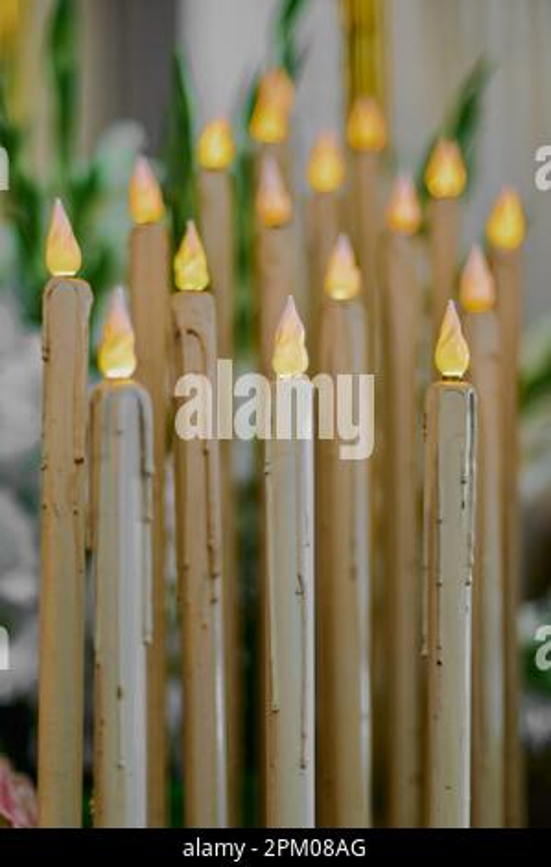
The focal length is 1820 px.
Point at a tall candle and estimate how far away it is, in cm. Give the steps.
Position in the image: (157, 390)
Edges: (146, 163), (163, 821)
Apparent span = sqrt((163 - 146)**2 + (821 - 163)**2) = 658 px
True span ~ 27.3 cm
Depth = focal length * true span / apparent span = 1820 * 27.3 / 658 = 75.5 cm
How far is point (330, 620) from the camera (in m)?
0.744
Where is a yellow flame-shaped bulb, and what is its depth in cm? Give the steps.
Position in the image: (117, 340)
Edges: (117, 379), (118, 286)
Apparent span = sqrt((118 - 117)**2 + (379 - 286)**2) = 93 px
True span ~ 3.4 cm
Depth = focal length * true span / apparent span = 1820 * 3.4 / 93 = 66.5 cm
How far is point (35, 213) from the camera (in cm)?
85.4
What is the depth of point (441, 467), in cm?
66.7
